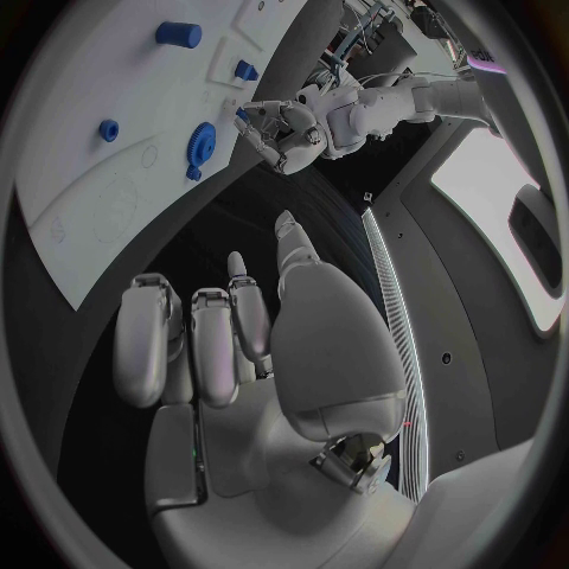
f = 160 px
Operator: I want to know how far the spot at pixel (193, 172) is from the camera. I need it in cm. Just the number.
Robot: 19.1
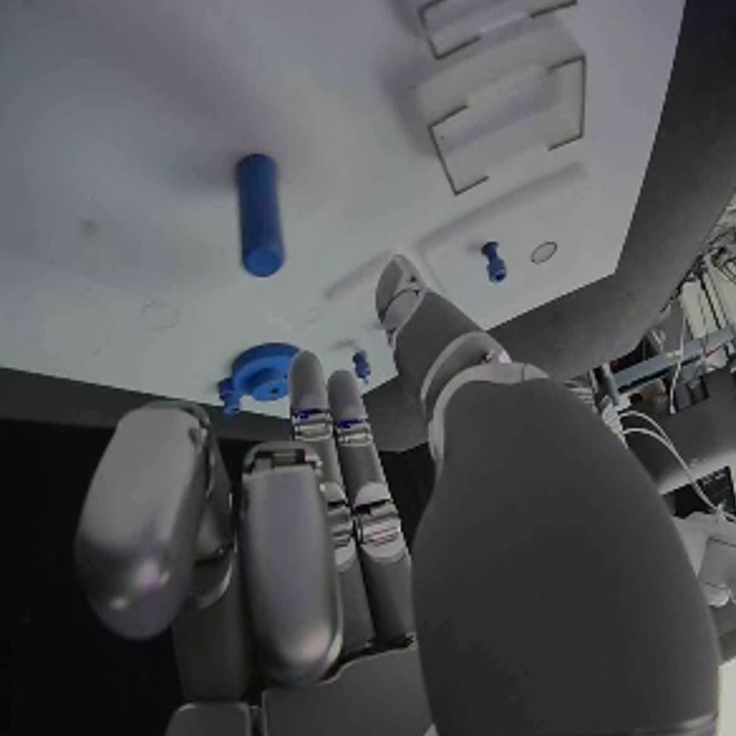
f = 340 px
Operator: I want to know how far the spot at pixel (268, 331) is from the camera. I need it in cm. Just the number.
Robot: 23.8
